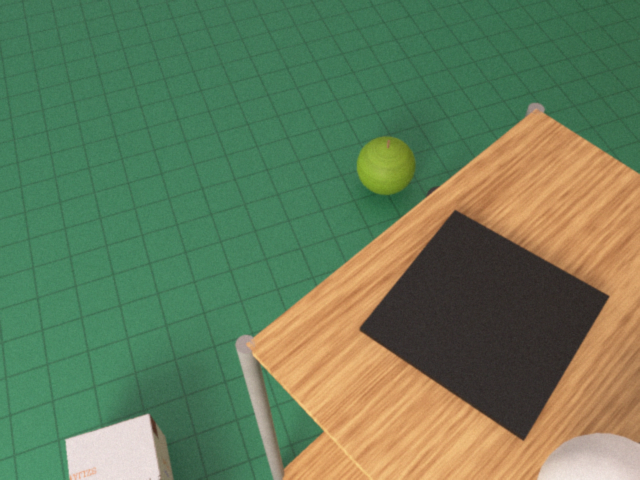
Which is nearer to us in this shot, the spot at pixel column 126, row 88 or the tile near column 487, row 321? The tile near column 487, row 321
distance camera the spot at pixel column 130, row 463 50.8 cm
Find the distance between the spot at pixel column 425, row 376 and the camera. 33.0 cm
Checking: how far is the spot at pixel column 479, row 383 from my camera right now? 32.3 cm
